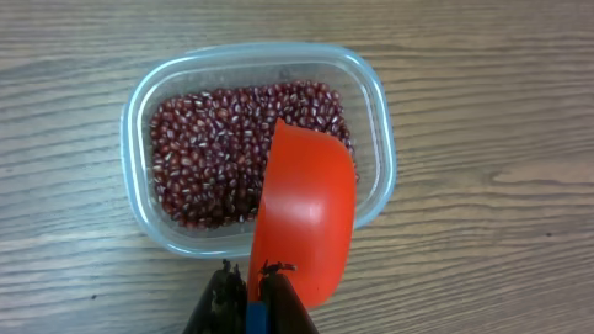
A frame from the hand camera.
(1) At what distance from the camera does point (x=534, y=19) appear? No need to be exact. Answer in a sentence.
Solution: The camera is separated from point (x=534, y=19) by 15 inches.
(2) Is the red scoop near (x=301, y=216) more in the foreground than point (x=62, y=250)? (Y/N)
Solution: Y.
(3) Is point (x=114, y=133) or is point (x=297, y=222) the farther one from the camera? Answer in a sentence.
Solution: Between point (x=297, y=222) and point (x=114, y=133), the one that lies farther from the camera is point (x=114, y=133).
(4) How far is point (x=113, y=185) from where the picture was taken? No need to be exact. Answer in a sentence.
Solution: The camera sees point (x=113, y=185) at a depth of 11 inches.
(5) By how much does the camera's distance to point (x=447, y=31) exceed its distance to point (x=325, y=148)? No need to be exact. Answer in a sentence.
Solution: Point (x=447, y=31) is more remote from the camera than point (x=325, y=148) by 9 inches.
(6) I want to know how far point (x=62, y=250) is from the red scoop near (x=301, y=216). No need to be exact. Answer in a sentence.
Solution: The estimated distance from the red scoop near (x=301, y=216) to point (x=62, y=250) is 9 inches.
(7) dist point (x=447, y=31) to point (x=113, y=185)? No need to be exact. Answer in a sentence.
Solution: The estimated distance from point (x=113, y=185) to point (x=447, y=31) is 12 inches.
